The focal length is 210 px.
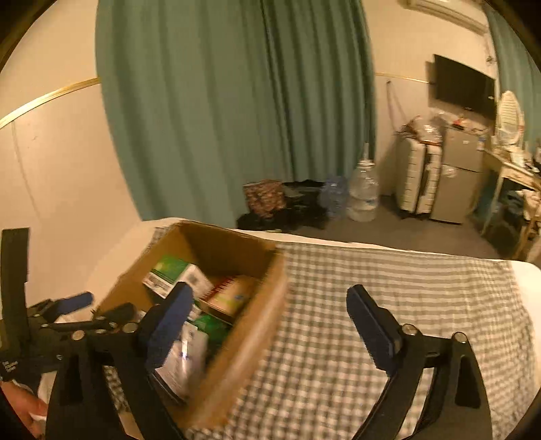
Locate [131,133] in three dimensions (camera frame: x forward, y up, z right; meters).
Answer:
(0.604, 0.354, -0.529)

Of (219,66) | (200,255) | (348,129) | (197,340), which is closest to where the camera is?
(197,340)

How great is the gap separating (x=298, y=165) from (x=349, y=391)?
1975 millimetres

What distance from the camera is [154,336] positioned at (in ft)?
0.218

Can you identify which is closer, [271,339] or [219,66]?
[271,339]

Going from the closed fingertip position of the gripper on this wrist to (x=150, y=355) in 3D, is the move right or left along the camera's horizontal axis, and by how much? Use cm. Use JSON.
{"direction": "left", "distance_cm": 4.8}

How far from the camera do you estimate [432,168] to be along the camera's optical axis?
1137 millimetres

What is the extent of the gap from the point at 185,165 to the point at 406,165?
1.486m

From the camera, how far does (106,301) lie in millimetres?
213

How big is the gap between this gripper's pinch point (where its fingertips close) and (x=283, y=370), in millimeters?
190

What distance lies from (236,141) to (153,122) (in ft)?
2.255

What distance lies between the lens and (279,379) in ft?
0.734

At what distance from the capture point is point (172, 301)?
0.089 metres

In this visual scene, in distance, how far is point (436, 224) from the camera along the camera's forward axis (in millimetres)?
1308

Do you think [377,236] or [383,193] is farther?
[383,193]

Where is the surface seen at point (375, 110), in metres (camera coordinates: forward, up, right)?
(1.401, 0.985, 0.884)

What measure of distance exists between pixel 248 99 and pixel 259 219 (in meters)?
0.891

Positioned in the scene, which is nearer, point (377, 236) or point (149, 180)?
point (149, 180)

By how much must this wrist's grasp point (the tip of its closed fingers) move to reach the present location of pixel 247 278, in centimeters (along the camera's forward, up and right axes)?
(20.9, -4.9, -3.9)

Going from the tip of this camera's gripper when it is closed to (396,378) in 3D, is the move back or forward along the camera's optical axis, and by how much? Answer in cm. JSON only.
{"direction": "back", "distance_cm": 8.4}

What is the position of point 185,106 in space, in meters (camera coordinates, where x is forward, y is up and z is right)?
(0.765, 0.540, -0.383)

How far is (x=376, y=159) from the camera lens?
1.635 meters

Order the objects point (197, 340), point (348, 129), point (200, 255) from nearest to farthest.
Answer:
point (197, 340) → point (200, 255) → point (348, 129)

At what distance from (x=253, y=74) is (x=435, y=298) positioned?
1693mm

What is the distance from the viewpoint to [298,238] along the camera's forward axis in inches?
17.41

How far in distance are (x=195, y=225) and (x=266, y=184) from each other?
1.343m

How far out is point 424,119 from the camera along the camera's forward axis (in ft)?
3.833
